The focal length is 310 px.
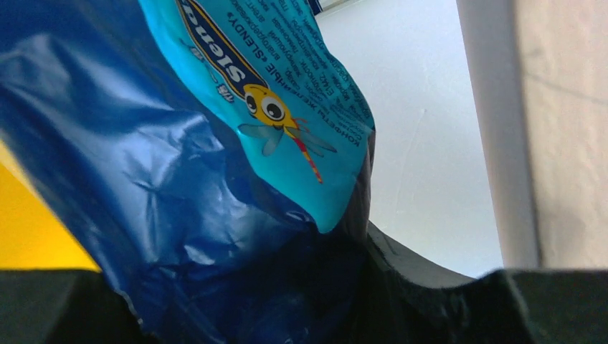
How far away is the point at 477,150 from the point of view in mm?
410

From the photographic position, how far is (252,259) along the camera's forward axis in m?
0.066

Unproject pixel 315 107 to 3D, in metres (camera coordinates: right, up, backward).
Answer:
(0.003, 0.020, -0.089)

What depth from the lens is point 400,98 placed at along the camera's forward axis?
479 mm

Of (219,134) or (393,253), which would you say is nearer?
(219,134)

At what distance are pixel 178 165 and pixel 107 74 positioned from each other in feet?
0.087

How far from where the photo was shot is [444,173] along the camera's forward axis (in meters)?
0.431

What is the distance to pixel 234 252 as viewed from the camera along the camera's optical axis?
6.5 centimetres

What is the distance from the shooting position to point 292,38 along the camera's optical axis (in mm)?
93

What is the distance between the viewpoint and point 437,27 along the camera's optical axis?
465mm

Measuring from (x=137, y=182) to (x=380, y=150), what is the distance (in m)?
0.442

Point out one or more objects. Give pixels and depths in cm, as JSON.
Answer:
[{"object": "blue candy bag", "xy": [215, 179], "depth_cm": 6.6}]

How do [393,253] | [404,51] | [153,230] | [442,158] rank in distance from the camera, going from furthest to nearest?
[404,51]
[442,158]
[393,253]
[153,230]

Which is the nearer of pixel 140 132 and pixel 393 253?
pixel 140 132

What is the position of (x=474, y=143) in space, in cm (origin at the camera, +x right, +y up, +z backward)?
(22.5, 4.3, -41.5)

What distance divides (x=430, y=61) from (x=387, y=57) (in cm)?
6.9

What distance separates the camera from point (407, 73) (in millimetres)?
479
